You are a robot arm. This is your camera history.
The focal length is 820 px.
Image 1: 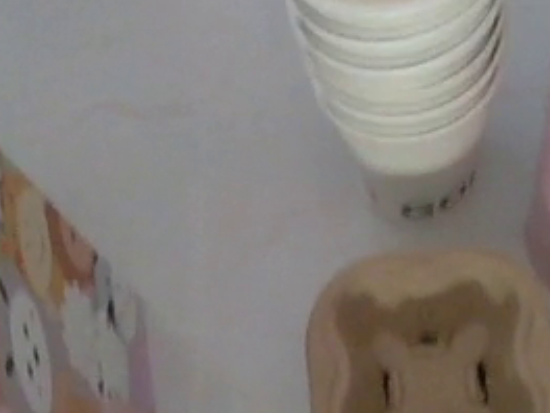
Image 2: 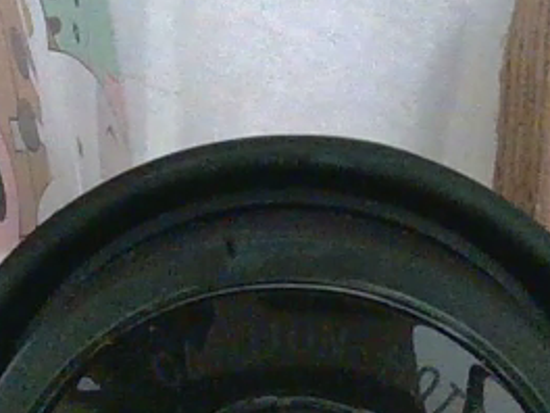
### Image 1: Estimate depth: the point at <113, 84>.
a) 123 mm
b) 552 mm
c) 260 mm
b

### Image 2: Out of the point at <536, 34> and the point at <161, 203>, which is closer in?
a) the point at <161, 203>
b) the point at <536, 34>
a

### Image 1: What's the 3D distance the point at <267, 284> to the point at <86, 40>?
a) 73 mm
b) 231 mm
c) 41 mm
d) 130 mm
b

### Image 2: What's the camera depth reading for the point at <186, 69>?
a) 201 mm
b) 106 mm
a

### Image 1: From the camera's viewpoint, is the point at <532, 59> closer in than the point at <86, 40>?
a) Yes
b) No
a

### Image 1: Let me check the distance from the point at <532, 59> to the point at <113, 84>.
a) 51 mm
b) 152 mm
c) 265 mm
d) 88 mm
c

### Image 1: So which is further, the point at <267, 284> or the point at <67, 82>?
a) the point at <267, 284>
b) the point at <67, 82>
b

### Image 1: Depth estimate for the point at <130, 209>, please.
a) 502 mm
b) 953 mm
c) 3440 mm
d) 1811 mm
a

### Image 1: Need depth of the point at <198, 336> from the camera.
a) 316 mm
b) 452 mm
b

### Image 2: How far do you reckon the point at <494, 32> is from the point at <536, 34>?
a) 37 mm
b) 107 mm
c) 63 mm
c

